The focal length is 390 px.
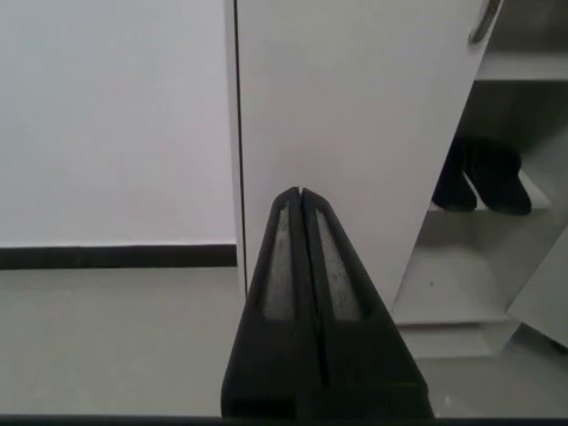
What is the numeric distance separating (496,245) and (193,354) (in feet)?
2.007

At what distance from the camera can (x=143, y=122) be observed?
67.1 cm

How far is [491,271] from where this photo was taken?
758 mm

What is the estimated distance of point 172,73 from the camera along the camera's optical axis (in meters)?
0.623

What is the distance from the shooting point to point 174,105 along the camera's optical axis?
0.657 metres

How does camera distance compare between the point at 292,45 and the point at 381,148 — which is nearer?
the point at 292,45

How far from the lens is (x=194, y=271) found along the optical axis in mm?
882

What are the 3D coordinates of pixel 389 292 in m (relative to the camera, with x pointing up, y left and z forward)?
(-0.124, -0.163, 0.607)

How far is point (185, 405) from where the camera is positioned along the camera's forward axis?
26.62 inches

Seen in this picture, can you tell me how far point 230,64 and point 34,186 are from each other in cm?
59.0

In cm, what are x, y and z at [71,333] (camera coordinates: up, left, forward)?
(-24.3, 43.0, 76.4)

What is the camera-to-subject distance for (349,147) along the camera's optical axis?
0.424m

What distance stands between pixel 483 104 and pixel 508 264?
0.941 ft

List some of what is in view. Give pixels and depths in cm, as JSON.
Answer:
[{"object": "black slippers", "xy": [483, 178], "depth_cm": 63.3}]

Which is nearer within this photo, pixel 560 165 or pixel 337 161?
pixel 337 161

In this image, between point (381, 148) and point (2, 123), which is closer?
point (381, 148)

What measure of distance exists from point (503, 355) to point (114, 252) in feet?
2.772

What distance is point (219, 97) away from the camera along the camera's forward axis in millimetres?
653
